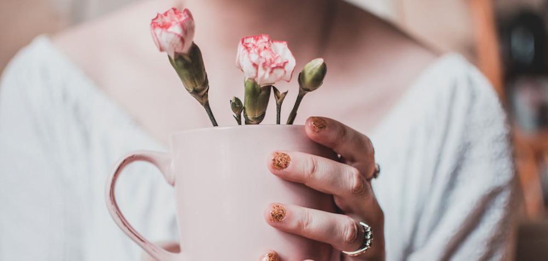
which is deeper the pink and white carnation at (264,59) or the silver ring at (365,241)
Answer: silver ring
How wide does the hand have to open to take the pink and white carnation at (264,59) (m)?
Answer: 0.032
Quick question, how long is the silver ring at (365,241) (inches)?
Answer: 0.8
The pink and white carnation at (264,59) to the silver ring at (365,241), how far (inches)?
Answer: 6.0
